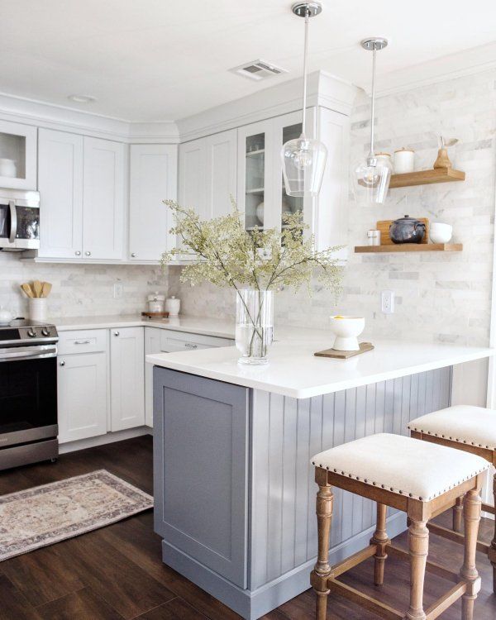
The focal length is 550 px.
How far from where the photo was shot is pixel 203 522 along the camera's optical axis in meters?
2.13

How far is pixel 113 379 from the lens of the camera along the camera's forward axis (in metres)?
3.93

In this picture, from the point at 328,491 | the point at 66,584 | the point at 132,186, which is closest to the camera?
the point at 328,491

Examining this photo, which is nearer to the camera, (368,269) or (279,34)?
(279,34)

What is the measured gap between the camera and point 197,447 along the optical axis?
2.14 m

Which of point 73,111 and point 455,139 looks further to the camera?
point 73,111

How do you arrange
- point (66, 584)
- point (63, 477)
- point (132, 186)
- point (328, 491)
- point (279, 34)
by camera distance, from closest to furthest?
point (328, 491), point (66, 584), point (279, 34), point (63, 477), point (132, 186)

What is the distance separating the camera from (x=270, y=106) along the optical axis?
3473 mm

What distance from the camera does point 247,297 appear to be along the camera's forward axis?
2.10 metres

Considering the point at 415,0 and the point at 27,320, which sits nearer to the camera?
the point at 415,0

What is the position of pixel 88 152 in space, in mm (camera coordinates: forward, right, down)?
(4051, -1175, -1163)

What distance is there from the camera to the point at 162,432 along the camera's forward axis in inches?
90.8

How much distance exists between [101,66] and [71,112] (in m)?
0.93

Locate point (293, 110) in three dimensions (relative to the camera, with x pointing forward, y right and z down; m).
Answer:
(3.35, 0.27, -1.22)

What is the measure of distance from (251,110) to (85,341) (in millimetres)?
1911

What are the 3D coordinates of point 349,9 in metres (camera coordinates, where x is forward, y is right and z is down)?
(2.35, 0.43, -1.29)

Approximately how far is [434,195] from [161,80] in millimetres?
1741

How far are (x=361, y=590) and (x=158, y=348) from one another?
2.27m

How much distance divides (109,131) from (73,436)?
2.25 metres

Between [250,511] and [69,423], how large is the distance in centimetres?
217

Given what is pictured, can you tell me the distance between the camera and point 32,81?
3352 millimetres

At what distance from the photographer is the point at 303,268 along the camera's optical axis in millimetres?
2148

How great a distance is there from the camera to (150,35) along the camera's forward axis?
2.67m
